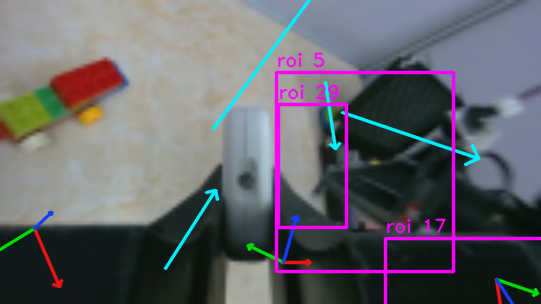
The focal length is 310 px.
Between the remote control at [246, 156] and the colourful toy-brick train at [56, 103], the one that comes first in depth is the remote control.
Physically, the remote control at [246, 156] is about 5cm in length.
